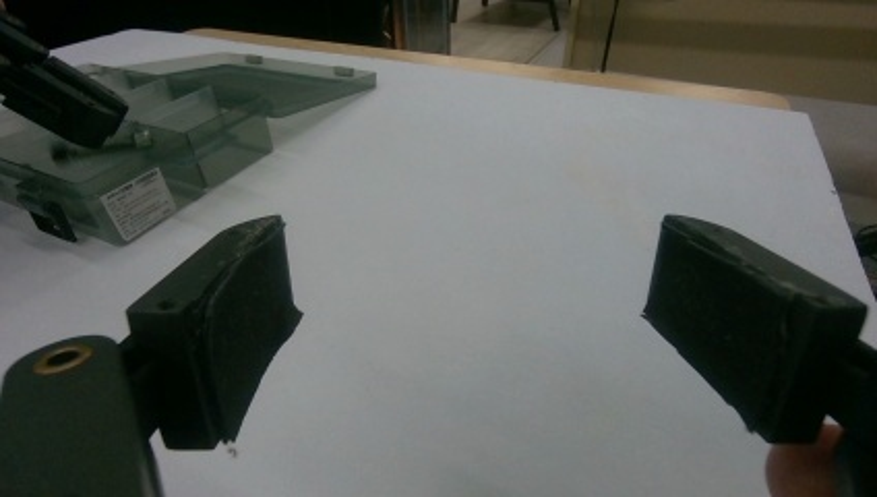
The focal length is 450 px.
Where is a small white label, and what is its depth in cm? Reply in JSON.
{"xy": [137, 203], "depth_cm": 24.5}
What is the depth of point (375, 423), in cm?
16.1
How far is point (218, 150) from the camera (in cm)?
28.3
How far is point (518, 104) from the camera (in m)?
0.382
